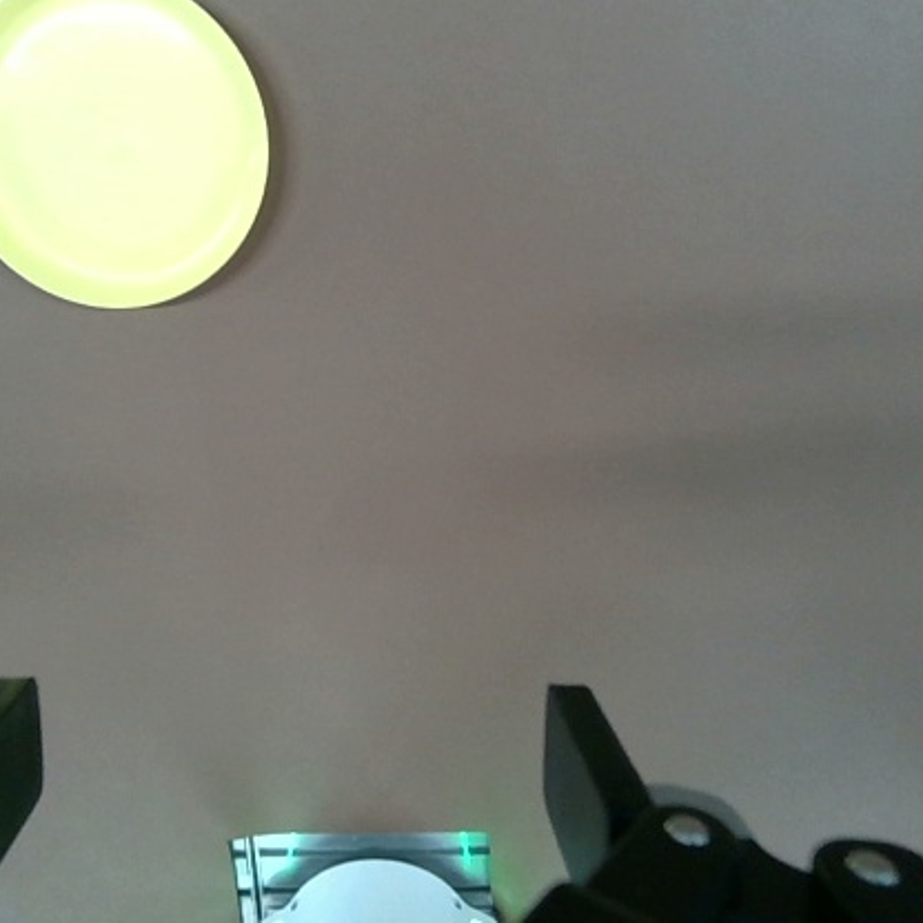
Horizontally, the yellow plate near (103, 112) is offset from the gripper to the left.
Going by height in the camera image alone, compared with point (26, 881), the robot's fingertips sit higher.
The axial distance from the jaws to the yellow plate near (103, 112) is 35.1cm.
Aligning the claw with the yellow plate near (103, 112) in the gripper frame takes 13.2cm left and 18.2cm up.
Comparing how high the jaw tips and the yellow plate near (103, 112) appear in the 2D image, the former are lower.
